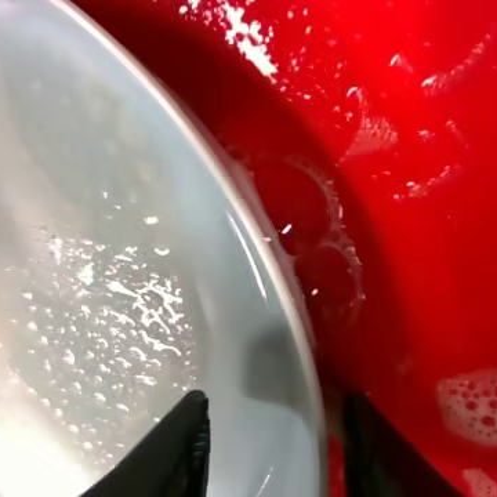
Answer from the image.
Of the plate at (6, 278) and the tray at (460, 207), the one the claw is nearest to is the tray.
